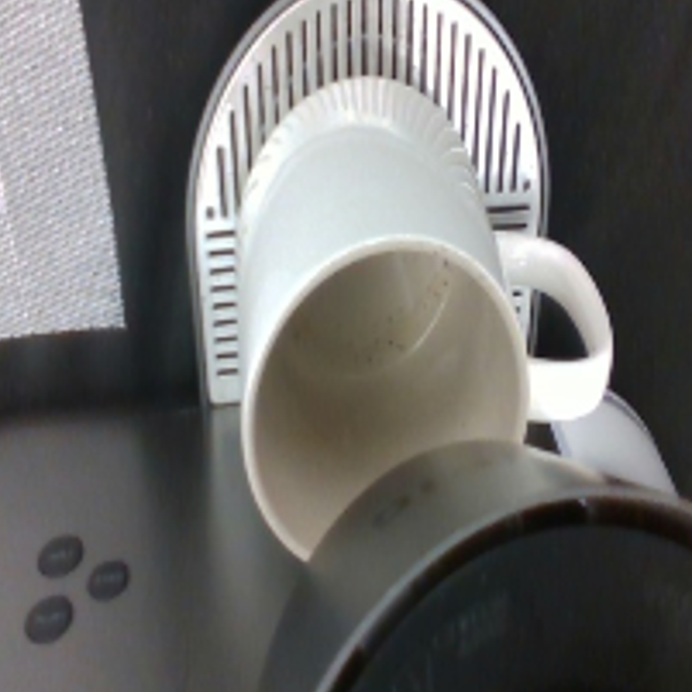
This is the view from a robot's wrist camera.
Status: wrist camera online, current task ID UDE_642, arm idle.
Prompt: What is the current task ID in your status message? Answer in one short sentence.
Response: The current task ID is UDE_642.

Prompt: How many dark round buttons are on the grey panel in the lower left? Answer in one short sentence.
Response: There are three dark round buttons.

Prompt: what depth is the empty mug at [383, 363] at
Response: 360 millimetres.

Prompt: Depth comparison between the surface at [56, 690] and the slotted tray at [228, 225]: which is farther?
Response: I think the slotted tray at [228, 225].

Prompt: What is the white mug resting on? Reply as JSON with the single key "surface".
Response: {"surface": "slotted metallic tray"}

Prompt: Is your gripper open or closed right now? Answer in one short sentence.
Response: I can't tell, because no gripper fingers are clearly visible in the view.

